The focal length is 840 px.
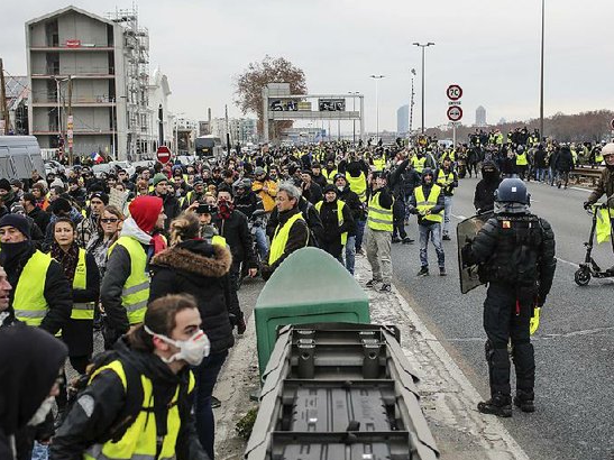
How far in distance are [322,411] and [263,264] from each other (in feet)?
33.6

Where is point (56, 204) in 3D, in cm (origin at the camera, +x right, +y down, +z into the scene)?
(-276, -28, 939)

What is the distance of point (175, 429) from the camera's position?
3814 millimetres

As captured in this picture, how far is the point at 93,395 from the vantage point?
3502mm

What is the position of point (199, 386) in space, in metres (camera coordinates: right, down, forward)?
(-0.72, 1.04, 5.62)

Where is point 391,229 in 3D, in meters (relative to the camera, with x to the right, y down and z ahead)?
(1.31, -0.01, 13.02)

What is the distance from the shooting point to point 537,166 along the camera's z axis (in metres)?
38.1

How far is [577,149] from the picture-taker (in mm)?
46804

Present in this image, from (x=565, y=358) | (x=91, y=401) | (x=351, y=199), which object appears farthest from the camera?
(x=351, y=199)

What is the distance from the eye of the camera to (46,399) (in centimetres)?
288

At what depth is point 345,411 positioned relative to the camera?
457cm

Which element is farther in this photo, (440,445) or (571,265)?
(571,265)

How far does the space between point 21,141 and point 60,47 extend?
196ft

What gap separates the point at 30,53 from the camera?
3125 inches

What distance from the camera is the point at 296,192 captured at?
897 cm

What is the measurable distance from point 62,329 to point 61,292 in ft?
2.22

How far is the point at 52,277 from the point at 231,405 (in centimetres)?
224

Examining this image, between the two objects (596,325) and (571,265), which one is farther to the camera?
(571,265)

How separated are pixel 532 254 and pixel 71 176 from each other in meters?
15.9

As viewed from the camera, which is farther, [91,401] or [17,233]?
[17,233]

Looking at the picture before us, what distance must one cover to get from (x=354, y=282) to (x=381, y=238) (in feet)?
19.8

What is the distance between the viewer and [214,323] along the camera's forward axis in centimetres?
562

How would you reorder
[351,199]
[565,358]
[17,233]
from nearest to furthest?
[17,233], [565,358], [351,199]
